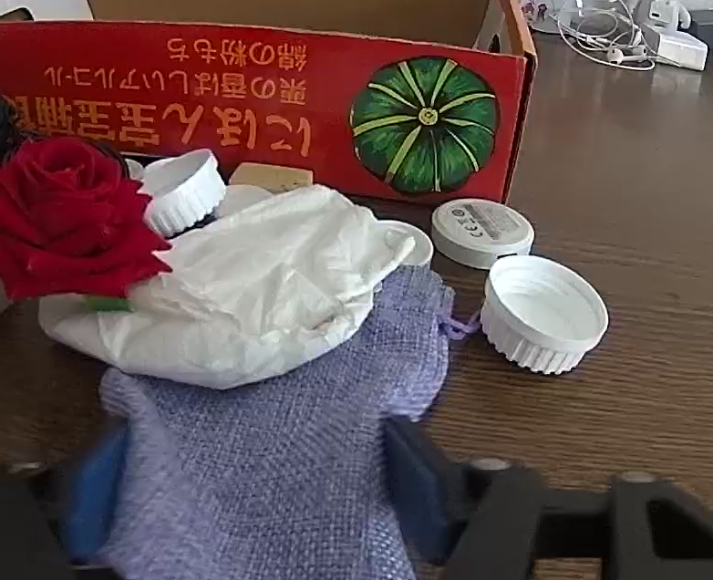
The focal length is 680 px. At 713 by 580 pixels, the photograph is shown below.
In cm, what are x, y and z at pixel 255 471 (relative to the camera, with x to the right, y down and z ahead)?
(-2.4, 4.4, 15.9)

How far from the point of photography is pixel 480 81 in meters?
0.251

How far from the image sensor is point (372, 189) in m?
0.286

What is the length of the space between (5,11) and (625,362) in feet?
1.369

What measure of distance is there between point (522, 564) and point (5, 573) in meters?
0.057

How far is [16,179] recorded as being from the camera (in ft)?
0.544

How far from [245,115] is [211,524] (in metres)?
0.181

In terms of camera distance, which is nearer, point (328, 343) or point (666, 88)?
point (328, 343)

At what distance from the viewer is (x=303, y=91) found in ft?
0.868

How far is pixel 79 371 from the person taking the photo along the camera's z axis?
187 millimetres

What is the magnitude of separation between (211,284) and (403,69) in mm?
119

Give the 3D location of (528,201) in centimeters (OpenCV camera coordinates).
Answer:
(8.0, -4.0, 30.6)

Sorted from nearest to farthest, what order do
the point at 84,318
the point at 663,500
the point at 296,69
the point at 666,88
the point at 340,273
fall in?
the point at 663,500 → the point at 84,318 → the point at 340,273 → the point at 296,69 → the point at 666,88

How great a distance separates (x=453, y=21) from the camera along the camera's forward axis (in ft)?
1.474

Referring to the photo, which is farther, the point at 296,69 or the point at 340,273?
the point at 296,69

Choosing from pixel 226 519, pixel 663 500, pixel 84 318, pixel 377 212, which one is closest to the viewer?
pixel 663 500

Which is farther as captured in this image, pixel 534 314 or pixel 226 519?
pixel 534 314

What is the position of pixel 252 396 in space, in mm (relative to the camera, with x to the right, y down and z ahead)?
(-28, 29, 179)

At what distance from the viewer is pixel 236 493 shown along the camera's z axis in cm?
15.4

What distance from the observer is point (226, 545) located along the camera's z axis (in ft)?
0.465

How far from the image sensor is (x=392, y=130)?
0.883 feet

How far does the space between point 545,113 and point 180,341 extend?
319 millimetres

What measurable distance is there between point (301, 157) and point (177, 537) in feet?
0.596
